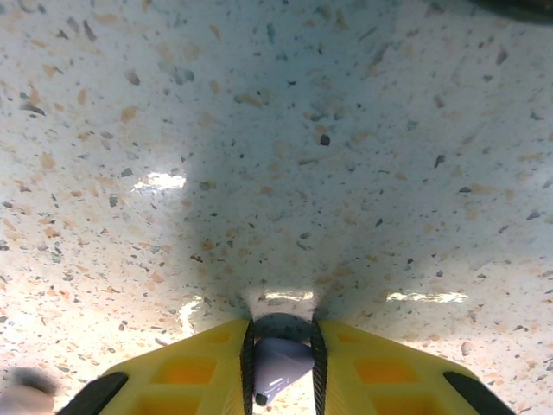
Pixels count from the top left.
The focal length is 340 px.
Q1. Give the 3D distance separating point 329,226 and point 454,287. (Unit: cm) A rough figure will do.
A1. 4

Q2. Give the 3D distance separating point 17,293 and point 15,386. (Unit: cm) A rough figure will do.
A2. 4

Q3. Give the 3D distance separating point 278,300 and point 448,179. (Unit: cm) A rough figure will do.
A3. 5

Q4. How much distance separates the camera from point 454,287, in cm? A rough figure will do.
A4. 8

